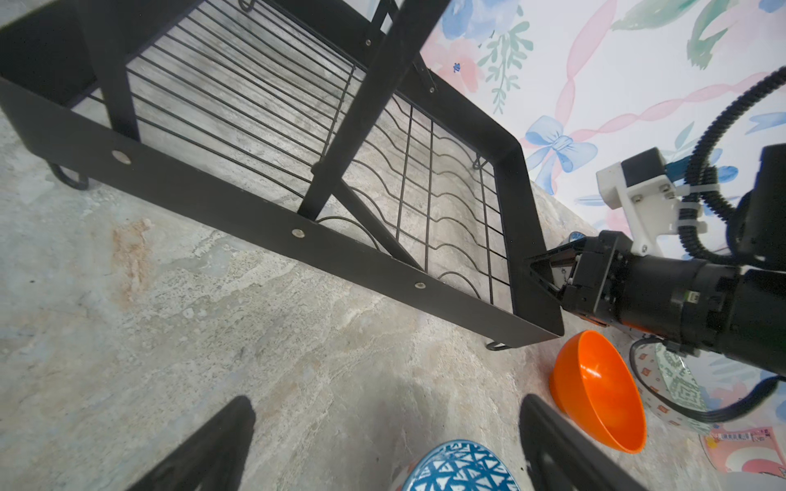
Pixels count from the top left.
Own-frame vertical end effector shift toward the blue geometric bowl at 459,466: down
left or right from the fingertips to the blue geometric bowl at 459,466: right
Up or down in image to aim the jaws at the plain orange bowl at 593,411: down
the blue geometric bowl at 459,466 forward distance from tips along the approach axis: 1.6 inches
hand lateral shift for the plain orange bowl at 593,411: right: 7.9 inches
jaw tips to the plain orange bowl at 593,411 forward along the approach axis: 4.2 inches
